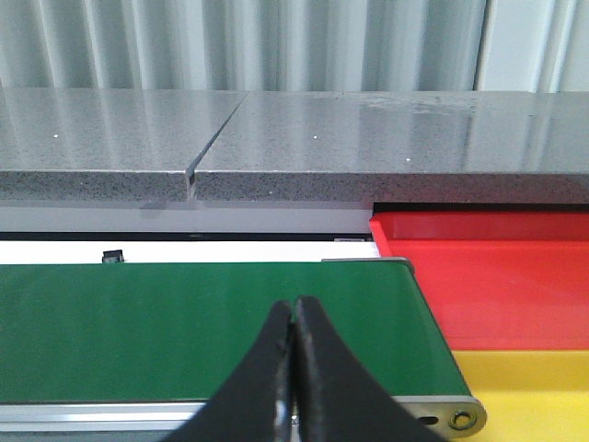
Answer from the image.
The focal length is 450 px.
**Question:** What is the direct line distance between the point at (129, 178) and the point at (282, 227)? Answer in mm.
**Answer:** Approximately 193 millimetres.

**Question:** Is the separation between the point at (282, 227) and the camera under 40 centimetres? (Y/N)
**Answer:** N.

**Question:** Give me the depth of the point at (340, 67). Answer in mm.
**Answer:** Approximately 1070 millimetres.

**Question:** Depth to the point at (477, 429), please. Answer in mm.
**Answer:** Approximately 254 millimetres.

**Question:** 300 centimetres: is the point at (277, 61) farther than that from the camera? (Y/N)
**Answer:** N.

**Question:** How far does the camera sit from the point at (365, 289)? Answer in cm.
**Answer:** Approximately 35.1 centimetres.

